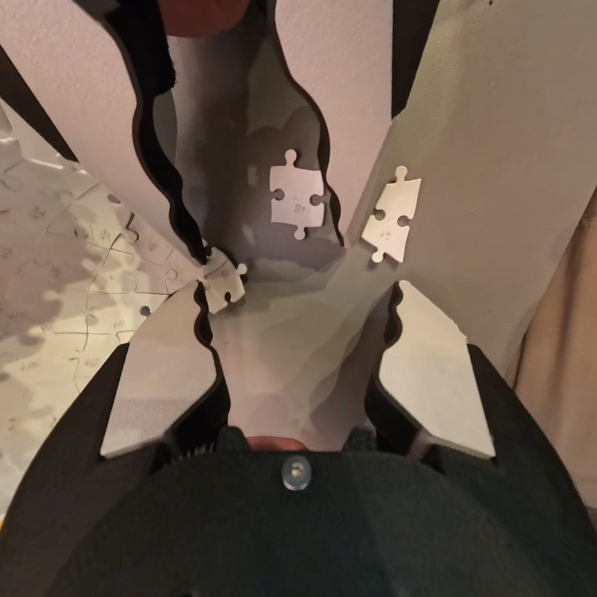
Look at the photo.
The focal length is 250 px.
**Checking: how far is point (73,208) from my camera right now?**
4.6 inches

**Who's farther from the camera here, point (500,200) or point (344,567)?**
point (500,200)

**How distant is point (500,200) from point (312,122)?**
4.0 inches

